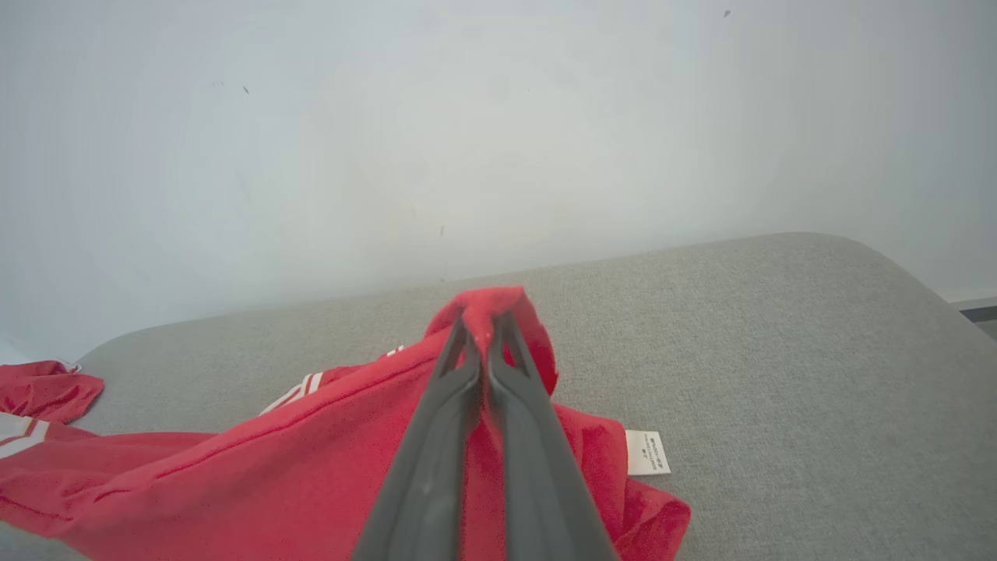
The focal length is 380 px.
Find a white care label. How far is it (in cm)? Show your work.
Position in the image: (645, 453)
Opposite edges: (646, 431), (649, 474)
Size in the image = √((649 - 646)² + (474 - 431)²) = 43 px
Real size ≈ 2.7 cm
Distance from the camera = focal length × real size / size in the image = 380 × 2.7 / 43 = 23.9 cm
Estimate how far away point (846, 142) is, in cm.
46.0
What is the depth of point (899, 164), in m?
0.469
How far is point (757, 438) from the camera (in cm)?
24.0
